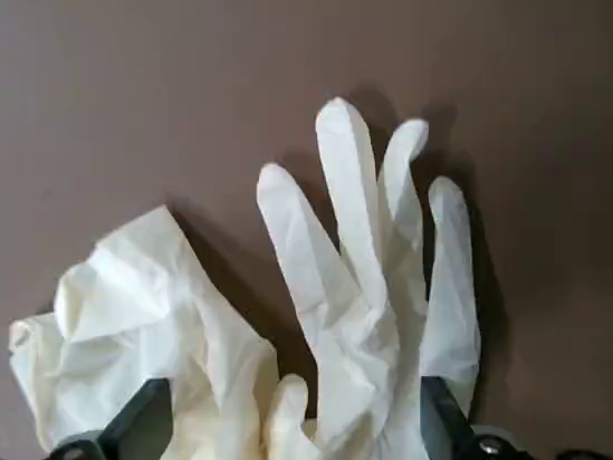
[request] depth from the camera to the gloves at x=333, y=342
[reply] 14 cm.
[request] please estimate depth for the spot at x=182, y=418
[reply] 15 cm.
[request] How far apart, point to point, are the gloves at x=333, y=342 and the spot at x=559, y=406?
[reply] 9 cm.
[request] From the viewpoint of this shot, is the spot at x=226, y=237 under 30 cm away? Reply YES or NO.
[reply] YES.
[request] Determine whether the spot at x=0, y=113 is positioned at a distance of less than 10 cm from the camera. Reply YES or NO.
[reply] NO.
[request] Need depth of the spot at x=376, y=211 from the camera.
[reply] 14 cm.
